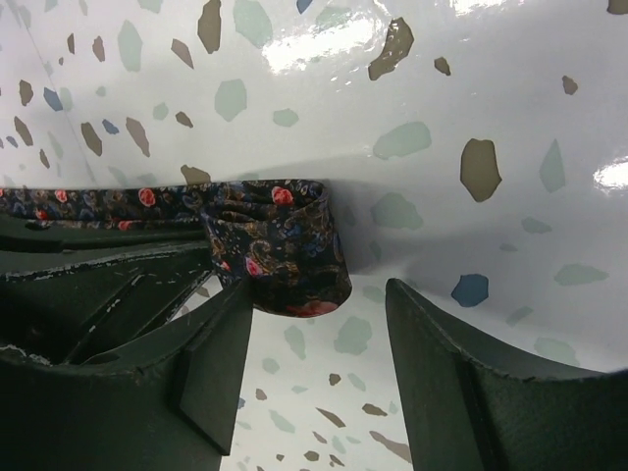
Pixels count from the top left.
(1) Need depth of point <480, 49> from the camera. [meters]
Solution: 0.109 meters.
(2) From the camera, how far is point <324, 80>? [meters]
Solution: 0.135 meters.
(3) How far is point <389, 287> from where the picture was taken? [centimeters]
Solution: 14.5 centimeters.
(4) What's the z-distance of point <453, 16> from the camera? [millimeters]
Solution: 109 millimeters.
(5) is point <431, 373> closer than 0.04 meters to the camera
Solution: No.
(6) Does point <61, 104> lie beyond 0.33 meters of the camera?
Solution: No.
